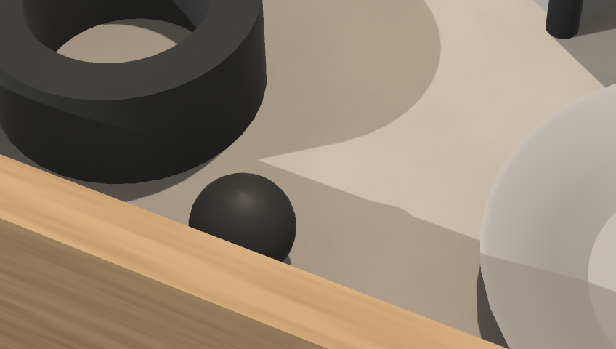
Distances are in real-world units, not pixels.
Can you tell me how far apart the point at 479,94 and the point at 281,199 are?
0.120 m

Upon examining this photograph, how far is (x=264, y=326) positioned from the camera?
1.276ft

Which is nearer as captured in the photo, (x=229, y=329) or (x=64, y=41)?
(x=229, y=329)

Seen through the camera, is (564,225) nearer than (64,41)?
Yes

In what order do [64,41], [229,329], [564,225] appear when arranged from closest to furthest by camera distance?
[229,329] < [564,225] < [64,41]

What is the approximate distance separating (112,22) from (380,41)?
11.8cm

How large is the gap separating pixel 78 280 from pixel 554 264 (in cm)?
20.1

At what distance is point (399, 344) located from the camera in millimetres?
383

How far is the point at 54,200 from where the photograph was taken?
417 mm

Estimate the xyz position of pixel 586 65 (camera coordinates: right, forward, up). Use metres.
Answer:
(0.118, 0.625, 0.046)

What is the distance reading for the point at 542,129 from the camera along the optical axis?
572 mm

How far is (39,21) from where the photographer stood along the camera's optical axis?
61.4 cm

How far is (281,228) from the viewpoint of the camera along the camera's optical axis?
0.532 m

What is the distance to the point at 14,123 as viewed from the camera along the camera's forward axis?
1.921ft

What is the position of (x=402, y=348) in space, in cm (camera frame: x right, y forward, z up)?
(2.4, 38.2, -4.5)

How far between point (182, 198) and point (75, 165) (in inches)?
1.74

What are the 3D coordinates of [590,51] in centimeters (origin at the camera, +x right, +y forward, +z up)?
(12.1, 63.0, 5.2)

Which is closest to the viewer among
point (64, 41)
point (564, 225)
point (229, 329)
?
point (229, 329)

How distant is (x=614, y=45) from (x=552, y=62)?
2.9cm

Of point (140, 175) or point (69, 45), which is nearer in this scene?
point (140, 175)

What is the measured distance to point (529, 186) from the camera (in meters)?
0.559

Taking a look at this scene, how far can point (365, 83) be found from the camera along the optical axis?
2.035 ft

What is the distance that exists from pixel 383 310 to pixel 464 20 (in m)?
0.279
